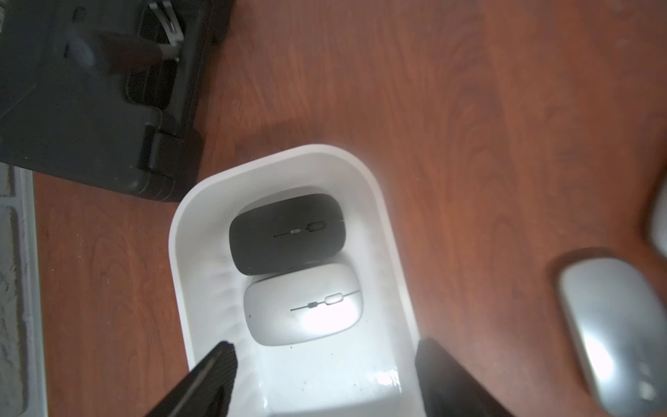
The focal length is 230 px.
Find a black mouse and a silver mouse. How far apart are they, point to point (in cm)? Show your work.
Black mouse: pixel (286, 235), depth ≈ 20.5 cm
Silver mouse: pixel (299, 306), depth ≈ 19.8 cm
Difference across the image ≈ 5.7 cm
Depth difference = 20.5 - 19.8 = 0.7 cm
Total distance = sqrt(difference across the image^2 + depth difference^2) = sqrt(5.7^2 + 0.7^2) = 5.7 cm
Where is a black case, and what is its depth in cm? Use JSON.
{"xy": [84, 128], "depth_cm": 19.7}
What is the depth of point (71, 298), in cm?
27.0
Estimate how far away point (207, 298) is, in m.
0.196
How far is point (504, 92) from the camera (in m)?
0.209
